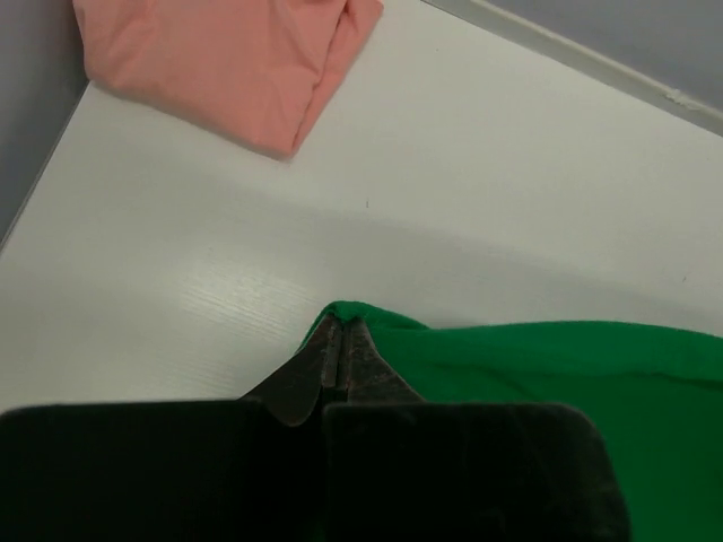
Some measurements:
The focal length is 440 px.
How far do you reckon point 588,315 is from point 127,194? Answer in centimeters. A rough figure will do.
Just about 46 cm.
Please report the distance between the lens and point 64,339. Answer in centimeters. A rough figure will do.
Its depth is about 37 cm.
For this image, determine the depth of point 665,99. Answer in centimeters. A rough figure will do.
Depth: 52 cm.
From this vantage point, how far off is point 127,194? Answer in centimeters. A rough figure will do.
It's roughly 39 cm from the lens.
From where the camera sits, does point 477,124 lie nearer than point 236,274?
no
checking depth order, point 588,315 or point 616,431 nearer the camera?
Point 616,431 is in front.
Any idea how far point 616,431 is from point 665,99? Answer in centimeters. A rough figure will do.
Around 40 cm, point to point.
How much distance lies between point 64,339 and point 477,124, point to point? Answer in centimeters. A rough figure will do.
I get 44 cm.
